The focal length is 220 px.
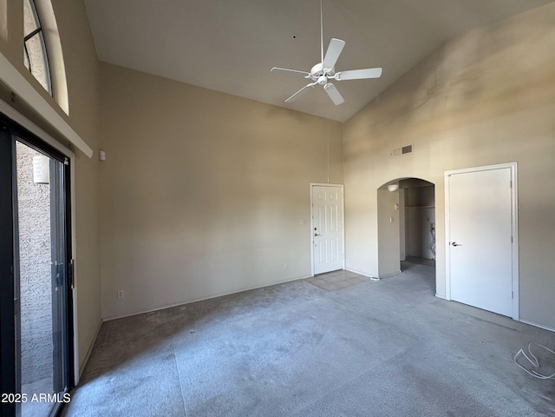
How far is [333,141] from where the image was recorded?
5438 mm

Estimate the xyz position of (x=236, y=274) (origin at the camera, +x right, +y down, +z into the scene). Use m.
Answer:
(-0.77, 1.24, 4.14)

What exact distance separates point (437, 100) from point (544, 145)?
5.09ft

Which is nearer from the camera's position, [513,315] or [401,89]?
[513,315]

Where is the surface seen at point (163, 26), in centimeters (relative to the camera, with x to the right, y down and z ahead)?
(-143, -227, 277)

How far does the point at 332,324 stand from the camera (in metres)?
2.96

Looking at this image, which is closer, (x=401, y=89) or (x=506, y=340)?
(x=506, y=340)

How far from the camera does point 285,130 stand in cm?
473

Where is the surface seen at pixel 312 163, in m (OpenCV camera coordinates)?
(0.81, -1.03, 5.09)

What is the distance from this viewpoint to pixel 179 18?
270 cm

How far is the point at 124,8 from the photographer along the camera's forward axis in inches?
99.4

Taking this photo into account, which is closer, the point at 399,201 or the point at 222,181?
the point at 222,181

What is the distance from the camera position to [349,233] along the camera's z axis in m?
5.42

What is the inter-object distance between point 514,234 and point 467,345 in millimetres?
1692

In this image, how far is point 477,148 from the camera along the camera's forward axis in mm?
3309

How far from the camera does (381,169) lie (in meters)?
4.65

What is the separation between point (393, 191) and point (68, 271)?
559 centimetres

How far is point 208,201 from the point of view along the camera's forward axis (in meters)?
3.87

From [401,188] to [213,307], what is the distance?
5271mm

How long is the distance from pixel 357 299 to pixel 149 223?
3593 mm

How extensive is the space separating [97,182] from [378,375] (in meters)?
4.01

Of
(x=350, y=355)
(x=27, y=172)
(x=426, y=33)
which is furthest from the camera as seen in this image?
(x=426, y=33)

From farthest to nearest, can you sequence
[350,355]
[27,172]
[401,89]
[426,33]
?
1. [401,89]
2. [426,33]
3. [350,355]
4. [27,172]
